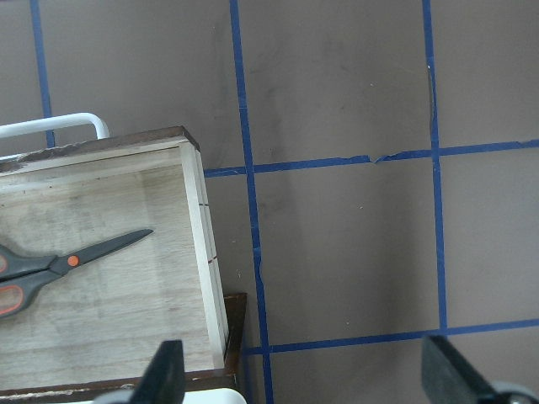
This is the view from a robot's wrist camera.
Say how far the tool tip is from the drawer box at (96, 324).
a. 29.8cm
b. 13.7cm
a

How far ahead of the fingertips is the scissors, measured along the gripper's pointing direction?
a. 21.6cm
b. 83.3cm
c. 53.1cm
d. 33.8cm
a

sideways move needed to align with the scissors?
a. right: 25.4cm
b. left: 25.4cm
b

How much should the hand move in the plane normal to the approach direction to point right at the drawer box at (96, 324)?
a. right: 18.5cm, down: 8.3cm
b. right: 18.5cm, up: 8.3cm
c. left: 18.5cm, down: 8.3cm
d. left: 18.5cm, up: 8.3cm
c

